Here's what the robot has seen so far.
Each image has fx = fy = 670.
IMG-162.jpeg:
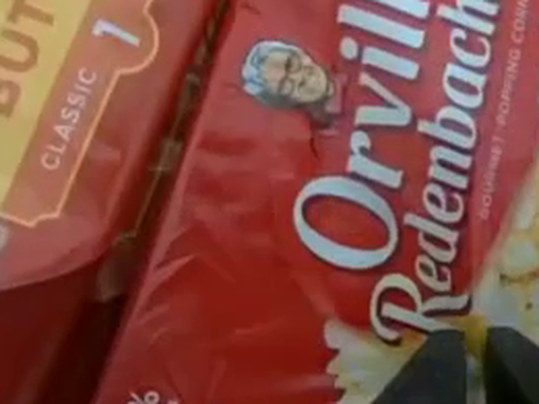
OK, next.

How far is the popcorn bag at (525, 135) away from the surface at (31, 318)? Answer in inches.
3.1 inches
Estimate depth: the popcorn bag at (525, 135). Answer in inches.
4.1 inches
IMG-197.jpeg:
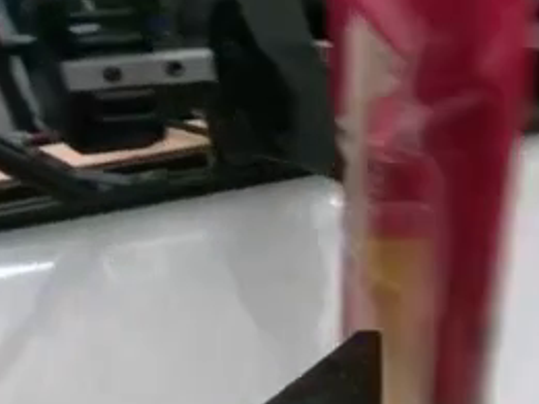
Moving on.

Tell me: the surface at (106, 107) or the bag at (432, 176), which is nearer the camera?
the bag at (432, 176)
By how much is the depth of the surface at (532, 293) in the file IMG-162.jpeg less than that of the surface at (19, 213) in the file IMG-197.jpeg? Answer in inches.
19.5 inches
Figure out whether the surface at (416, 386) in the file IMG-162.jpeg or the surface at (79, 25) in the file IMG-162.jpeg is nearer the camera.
the surface at (416, 386) in the file IMG-162.jpeg
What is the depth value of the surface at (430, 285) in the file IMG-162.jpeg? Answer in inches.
4.0 inches
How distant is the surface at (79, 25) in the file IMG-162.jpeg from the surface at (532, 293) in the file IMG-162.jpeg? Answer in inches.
3.1 inches
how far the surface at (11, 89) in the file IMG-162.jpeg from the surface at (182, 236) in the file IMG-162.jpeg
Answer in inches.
1.2 inches
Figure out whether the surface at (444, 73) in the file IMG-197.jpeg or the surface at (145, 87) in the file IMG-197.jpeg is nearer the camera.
the surface at (444, 73) in the file IMG-197.jpeg
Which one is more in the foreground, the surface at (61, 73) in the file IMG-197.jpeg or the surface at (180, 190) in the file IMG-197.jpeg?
the surface at (61, 73) in the file IMG-197.jpeg
